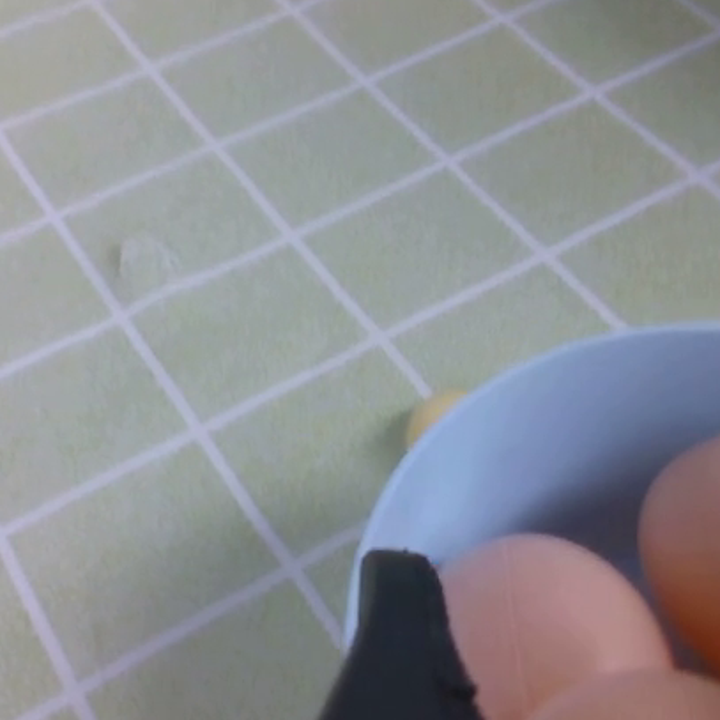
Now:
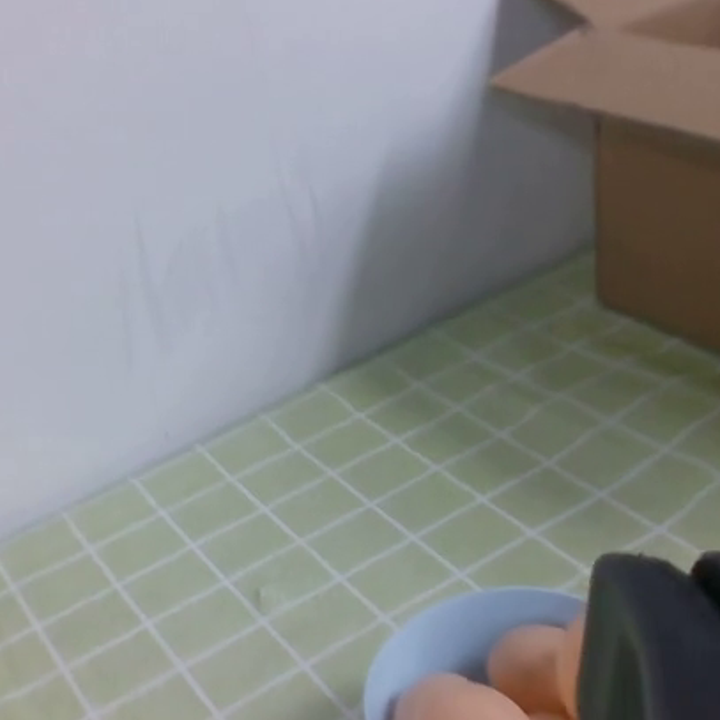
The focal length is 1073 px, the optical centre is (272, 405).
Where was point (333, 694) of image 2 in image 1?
[256, 509]
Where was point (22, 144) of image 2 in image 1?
out of view
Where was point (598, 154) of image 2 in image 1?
out of view
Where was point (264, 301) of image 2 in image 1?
out of view
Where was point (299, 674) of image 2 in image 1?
[187, 452]
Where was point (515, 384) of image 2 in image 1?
out of view
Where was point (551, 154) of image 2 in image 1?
out of view
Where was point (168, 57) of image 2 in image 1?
out of view
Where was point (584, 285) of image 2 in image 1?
out of view
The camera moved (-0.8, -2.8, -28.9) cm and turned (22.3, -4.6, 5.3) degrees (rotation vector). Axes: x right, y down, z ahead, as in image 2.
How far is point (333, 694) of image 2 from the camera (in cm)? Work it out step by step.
In image 1: (256, 509)
Lens distortion: small
Without the rotation = (256, 509) rotated by (-22.3, 4.6, -5.3) degrees = (379, 969)
Shift in y = 969 - 694 = 275 px
Pixels from centre = 969 - 405 = 564 px
Depth = (focal length · move down - pixels from centre · move ahead) / shift = (1073 · (-2.8) - 564 · (-28.9)) / 275 = (-3004.4 - (-16299.6)) / 275 = 13295.2 / 275 = 48.3 cm
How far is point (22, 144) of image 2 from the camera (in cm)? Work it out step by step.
In image 1: out of view, so can't triangulate
Depth by eye ≈ 53.6 cm
